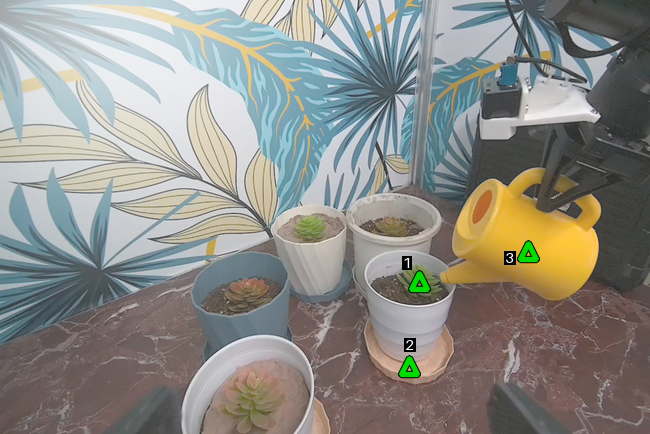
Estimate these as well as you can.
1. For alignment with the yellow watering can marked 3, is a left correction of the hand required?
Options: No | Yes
No
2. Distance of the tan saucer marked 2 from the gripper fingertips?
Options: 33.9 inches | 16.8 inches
16.8 inches
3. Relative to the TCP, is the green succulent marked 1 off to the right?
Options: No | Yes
Yes
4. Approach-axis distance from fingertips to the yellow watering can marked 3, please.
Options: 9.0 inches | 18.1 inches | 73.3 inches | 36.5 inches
9.0 inches
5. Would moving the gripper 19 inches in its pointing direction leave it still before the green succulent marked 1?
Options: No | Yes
No
